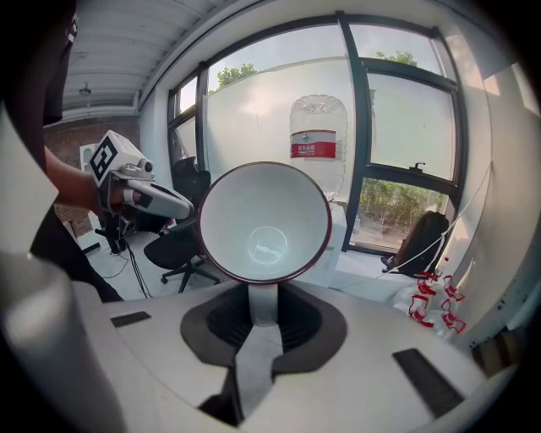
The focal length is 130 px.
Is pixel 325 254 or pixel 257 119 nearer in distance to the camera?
pixel 325 254

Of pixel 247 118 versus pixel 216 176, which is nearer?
pixel 247 118

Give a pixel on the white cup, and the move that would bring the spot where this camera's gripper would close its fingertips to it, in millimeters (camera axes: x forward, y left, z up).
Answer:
(263,221), offset (-6, -2, 48)

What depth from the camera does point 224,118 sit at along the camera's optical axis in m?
1.22

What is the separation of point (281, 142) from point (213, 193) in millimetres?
1162

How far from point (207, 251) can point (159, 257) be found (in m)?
1.12

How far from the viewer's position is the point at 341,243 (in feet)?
1.51

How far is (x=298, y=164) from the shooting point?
1.595 ft

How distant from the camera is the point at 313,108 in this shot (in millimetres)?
388

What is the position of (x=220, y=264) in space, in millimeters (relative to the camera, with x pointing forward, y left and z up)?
(74, 31, -30)

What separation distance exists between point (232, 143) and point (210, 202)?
1.47 metres

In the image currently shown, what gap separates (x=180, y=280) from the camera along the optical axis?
1.10m

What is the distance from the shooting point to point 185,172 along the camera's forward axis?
103.3 cm

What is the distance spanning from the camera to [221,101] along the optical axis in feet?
3.76

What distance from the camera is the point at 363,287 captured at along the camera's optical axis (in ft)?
2.43

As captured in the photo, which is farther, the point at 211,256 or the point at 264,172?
the point at 264,172

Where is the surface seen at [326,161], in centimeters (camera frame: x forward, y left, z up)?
(42.6, -20.9, 20.1)

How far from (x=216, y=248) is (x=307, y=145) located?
1.588 feet
